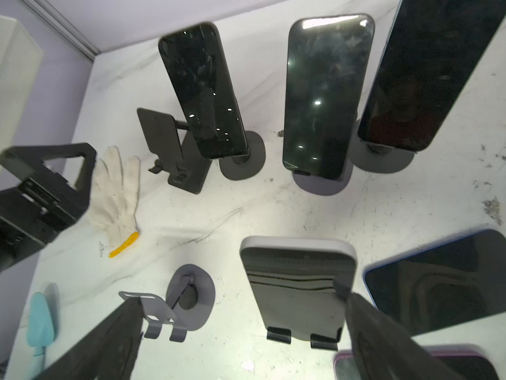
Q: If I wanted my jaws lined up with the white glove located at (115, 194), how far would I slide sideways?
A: About 248 mm left.
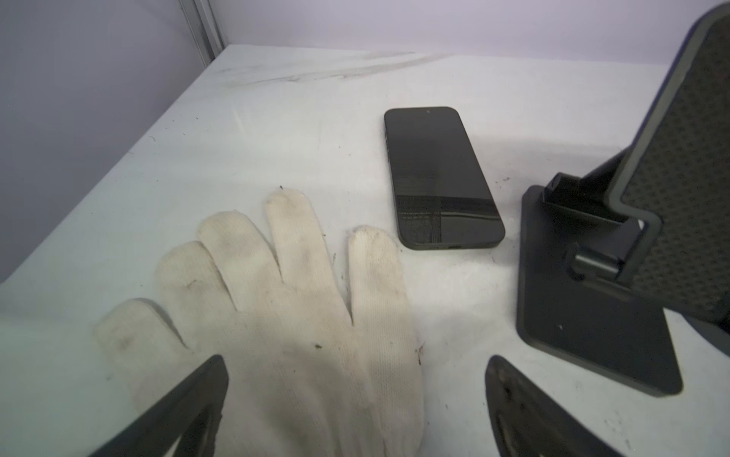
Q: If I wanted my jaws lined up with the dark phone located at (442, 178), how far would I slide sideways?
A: About 66 mm right.
